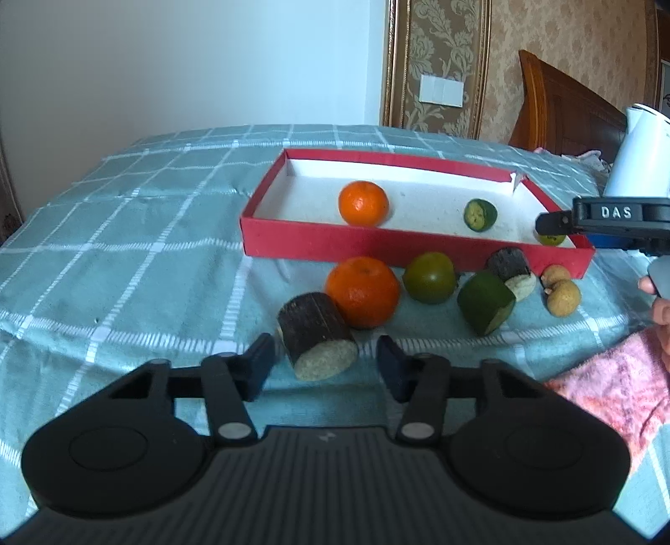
the dark cut cylinder at column 319, row 345 major axis length: 4cm
the dark cut cylinder at column 319, row 345 est. width: 3cm
camera-to-dark cut cylinder at column 319, row 345 distance: 13cm
depth to the green checked cloth: 22cm
